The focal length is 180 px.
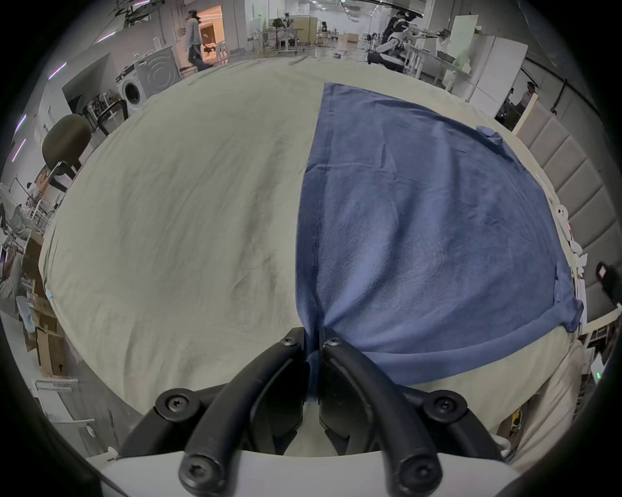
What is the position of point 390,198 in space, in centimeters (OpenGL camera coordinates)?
(7.6, 4.9, -16.3)

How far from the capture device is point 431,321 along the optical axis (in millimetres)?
120

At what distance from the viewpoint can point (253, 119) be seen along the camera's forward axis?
225mm

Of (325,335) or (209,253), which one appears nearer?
(325,335)

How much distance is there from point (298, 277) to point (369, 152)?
16.3 cm

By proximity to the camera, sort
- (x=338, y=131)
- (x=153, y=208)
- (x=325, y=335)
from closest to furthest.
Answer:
(x=325, y=335) < (x=153, y=208) < (x=338, y=131)

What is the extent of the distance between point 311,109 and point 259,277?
0.275m

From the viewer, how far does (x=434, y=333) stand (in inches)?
4.65

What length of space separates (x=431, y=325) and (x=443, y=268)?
0.179 ft

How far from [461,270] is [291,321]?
16.5 centimetres

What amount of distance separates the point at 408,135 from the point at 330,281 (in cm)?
24.2

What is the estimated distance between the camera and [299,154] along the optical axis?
0.617 ft

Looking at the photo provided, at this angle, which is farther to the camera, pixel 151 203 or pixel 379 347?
pixel 151 203

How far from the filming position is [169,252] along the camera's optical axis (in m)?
0.135

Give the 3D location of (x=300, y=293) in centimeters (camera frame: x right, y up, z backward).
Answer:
(-0.8, -3.1, -12.8)

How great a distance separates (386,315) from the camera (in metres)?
0.125

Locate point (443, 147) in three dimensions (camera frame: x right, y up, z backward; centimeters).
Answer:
(20.2, 15.8, -20.7)

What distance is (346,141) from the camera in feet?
0.641

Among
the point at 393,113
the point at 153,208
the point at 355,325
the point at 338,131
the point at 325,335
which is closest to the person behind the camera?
the point at 325,335

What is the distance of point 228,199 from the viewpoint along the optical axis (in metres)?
0.159

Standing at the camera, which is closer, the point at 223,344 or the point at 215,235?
the point at 223,344

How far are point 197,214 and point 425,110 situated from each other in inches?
17.14

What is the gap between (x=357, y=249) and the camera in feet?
0.470
